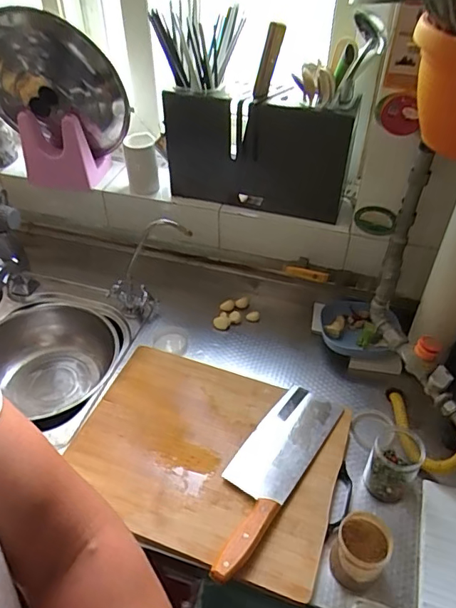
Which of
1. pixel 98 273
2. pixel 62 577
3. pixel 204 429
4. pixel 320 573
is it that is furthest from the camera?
pixel 98 273

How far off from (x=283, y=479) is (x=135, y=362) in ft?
1.075

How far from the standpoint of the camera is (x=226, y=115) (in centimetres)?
86.1

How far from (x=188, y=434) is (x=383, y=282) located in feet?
1.302

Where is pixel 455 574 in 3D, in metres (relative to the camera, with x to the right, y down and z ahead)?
(0.287, 0.341, 0.603)

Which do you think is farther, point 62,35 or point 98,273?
point 98,273

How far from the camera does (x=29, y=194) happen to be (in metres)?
1.058

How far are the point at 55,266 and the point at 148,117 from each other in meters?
0.419

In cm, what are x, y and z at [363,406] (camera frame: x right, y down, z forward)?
(22.9, 17.3, 81.0)

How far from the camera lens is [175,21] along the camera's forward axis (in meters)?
0.803

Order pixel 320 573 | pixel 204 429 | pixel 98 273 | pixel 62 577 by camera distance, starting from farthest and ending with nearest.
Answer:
pixel 98 273
pixel 204 429
pixel 320 573
pixel 62 577

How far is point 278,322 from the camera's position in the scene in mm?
1014

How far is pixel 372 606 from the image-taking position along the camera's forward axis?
1.926 ft

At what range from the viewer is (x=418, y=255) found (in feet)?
2.833

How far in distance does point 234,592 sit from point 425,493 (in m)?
0.303

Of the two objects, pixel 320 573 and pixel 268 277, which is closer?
pixel 320 573

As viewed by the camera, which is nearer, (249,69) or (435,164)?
(435,164)

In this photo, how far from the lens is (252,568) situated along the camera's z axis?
60.0 centimetres

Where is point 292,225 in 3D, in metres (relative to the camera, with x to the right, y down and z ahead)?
(0.123, -0.151, 0.915)

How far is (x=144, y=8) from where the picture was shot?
2.916 ft

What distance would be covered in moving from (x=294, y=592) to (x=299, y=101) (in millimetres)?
733

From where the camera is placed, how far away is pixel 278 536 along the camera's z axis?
633mm

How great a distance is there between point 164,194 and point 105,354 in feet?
1.175
